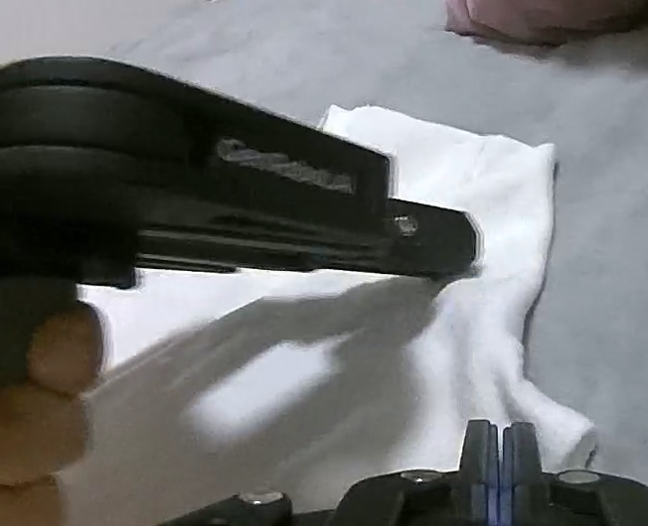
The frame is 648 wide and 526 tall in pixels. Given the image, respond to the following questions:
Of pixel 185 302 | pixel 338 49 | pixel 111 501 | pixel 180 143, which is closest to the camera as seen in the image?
pixel 180 143

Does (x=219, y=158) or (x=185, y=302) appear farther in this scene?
(x=185, y=302)

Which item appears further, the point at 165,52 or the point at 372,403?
the point at 165,52

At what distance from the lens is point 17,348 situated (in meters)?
0.152

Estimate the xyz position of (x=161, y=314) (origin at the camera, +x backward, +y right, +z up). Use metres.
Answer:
(-0.266, -0.060, -0.018)

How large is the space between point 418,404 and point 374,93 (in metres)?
0.238

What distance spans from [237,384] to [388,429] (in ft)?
0.187

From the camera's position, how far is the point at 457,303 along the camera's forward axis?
202mm

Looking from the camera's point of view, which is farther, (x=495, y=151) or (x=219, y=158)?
(x=495, y=151)

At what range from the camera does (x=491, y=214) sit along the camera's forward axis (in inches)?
9.14

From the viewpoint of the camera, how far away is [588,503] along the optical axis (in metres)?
0.093

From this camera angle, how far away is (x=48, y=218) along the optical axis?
136 mm

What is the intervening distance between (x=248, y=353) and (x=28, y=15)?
53.91 inches

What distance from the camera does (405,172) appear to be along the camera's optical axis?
274 mm

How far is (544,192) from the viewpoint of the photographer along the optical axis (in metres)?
0.236

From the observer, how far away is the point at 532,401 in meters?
0.160

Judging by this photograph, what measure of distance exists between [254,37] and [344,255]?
46.4 centimetres

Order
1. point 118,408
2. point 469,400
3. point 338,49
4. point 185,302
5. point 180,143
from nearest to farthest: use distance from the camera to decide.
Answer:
point 180,143 < point 469,400 < point 118,408 < point 185,302 < point 338,49

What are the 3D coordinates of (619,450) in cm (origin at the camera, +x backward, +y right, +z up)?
(-15.0, 6.4, -4.2)

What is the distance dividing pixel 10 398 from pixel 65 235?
3.7 centimetres

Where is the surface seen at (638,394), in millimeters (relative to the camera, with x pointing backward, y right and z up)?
(-159, 72, -31)

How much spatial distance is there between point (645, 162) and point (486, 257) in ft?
0.236

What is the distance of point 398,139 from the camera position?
0.287 m
